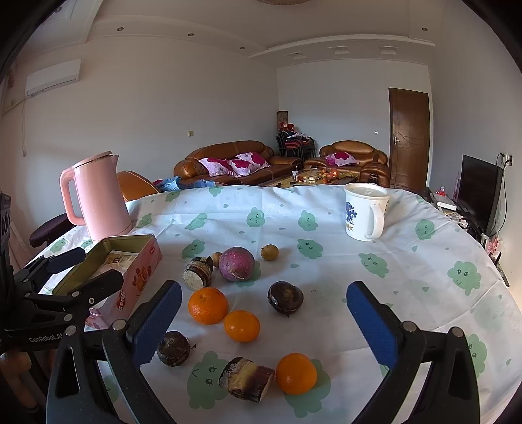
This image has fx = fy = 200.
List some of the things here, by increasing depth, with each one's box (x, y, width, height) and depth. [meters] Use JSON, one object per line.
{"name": "sugarcane piece", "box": [219, 357, 56, 46], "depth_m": 0.123}
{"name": "orange fruit", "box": [276, 353, 41, 42], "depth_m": 0.128}
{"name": "dark brown water chestnut", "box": [156, 331, 35, 36], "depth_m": 0.155}
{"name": "orange fruit", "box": [223, 310, 37, 32], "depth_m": 0.183}
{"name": "orange fruit", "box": [188, 287, 40, 38], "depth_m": 0.203}
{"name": "dark brown water chestnut", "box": [268, 281, 36, 35], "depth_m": 0.218}
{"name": "sugarcane piece", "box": [183, 257, 31, 34], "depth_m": 0.254}
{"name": "purple round fruit", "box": [219, 247, 36, 35], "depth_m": 0.262}
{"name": "small brown longan", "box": [261, 244, 18, 17], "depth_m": 0.320}
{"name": "white mug", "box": [344, 183, 46, 58], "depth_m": 0.323}
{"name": "pink electric kettle", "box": [60, 151, 72, 90], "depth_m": 0.391}
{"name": "brown leather sofa", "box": [117, 171, 43, 31], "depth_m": 1.250}
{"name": "pink white pillow", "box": [198, 158, 39, 19], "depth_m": 2.481}
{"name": "brown leather sofa", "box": [174, 140, 128, 46], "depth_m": 2.486}
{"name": "pink white pillow", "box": [227, 159, 31, 18], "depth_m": 2.742}
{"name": "brown leather sofa", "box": [304, 140, 86, 48], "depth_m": 2.926}
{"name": "pink white pillow", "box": [236, 152, 34, 18], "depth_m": 3.130}
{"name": "pink white pillow", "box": [325, 152, 34, 15], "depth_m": 3.156}

